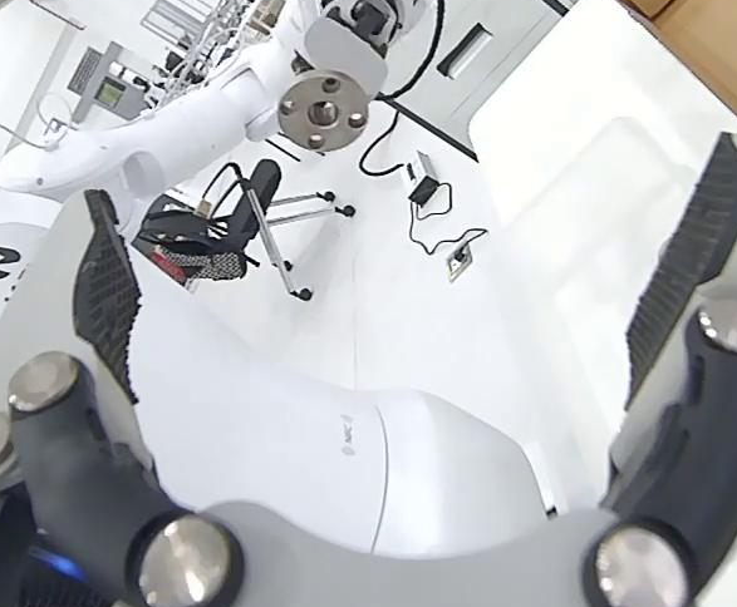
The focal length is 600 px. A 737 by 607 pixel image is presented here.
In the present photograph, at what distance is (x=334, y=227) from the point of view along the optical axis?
3.62m

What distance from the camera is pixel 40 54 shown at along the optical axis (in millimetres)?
5726

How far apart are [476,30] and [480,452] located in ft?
2.56

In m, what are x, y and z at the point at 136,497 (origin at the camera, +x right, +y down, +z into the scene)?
(-0.024, 0.020, 0.070)

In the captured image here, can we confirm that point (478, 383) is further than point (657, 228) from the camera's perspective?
Yes

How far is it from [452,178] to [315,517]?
203.8cm

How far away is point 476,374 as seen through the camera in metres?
1.96

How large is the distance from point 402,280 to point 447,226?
0.39 meters

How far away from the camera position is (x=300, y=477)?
1.607 feet

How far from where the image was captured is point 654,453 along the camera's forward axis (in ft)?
0.23

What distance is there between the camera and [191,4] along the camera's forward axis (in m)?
5.04

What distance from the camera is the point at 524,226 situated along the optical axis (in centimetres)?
70.9

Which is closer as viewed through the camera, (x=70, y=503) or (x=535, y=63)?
(x=70, y=503)

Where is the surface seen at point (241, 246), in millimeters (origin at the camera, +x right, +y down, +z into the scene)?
(-711, -302, 3322)

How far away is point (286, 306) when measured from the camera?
383.4 centimetres

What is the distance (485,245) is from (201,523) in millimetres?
2114

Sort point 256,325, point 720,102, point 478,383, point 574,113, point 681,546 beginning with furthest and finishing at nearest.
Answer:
point 256,325 → point 478,383 → point 574,113 → point 720,102 → point 681,546

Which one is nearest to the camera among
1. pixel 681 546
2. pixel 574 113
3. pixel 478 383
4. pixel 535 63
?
pixel 681 546

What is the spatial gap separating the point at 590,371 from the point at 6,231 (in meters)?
0.48

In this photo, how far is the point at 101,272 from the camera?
0.371 feet

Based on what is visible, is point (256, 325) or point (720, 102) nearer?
point (720, 102)

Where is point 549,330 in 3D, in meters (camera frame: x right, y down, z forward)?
(0.175, 0.030, 0.616)

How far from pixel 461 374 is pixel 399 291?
0.71 metres
